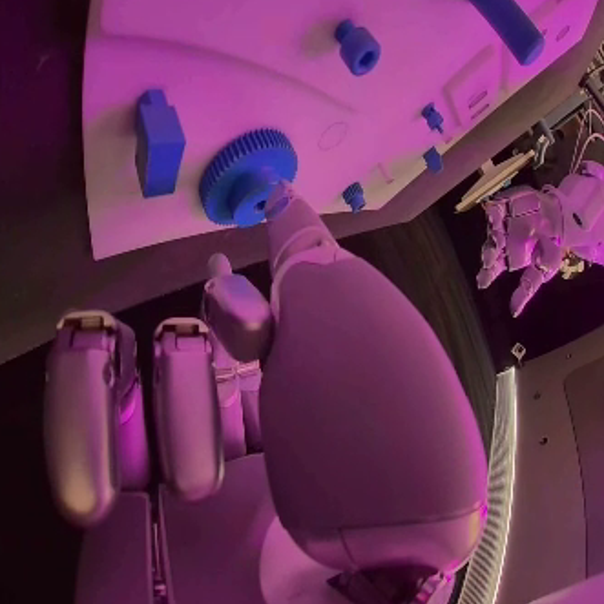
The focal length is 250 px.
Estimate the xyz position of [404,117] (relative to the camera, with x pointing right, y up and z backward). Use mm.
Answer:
(85, 120, -172)

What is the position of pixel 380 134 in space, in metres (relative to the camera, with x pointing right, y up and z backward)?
(0.065, 0.110, -0.179)

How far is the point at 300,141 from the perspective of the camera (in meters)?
0.141

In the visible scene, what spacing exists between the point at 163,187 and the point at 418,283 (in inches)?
56.00

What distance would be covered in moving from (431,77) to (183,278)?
264mm

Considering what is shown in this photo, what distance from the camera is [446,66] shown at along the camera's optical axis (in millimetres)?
130

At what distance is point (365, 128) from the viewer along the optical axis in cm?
16.4

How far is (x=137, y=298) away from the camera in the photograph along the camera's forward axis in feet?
0.693

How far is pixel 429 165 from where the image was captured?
0.266 metres

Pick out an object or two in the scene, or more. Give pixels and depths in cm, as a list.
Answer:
- small blue block (157, 141): 6.0 cm
- gear (243, 177): 12.3 cm

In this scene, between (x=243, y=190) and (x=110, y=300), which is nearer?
(x=243, y=190)

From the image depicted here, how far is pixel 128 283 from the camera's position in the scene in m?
0.180

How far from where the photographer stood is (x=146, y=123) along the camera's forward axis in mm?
60

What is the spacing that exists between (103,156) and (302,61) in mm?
92

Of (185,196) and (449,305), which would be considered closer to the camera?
(185,196)

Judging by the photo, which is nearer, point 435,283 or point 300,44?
point 300,44

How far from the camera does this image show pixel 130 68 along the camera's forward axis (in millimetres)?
54

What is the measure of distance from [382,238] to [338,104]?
1.086 m
